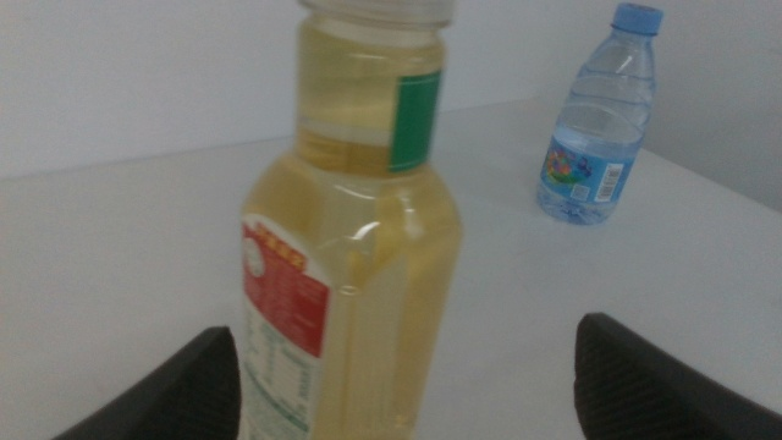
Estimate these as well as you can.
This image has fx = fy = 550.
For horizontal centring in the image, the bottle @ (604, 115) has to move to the left.
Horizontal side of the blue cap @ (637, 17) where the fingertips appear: left
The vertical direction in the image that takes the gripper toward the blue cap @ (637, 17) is up.
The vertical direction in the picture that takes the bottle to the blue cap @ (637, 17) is up.
